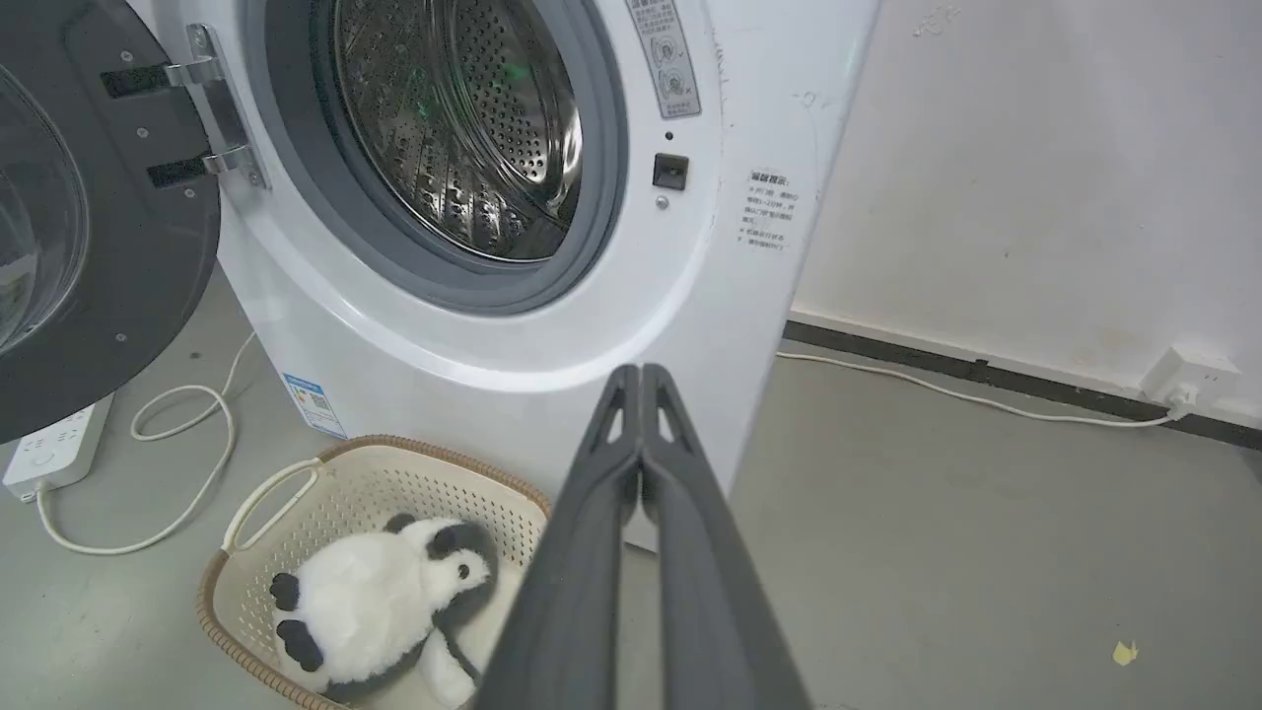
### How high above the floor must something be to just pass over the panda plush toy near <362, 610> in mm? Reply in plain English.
It reaches 137 mm.

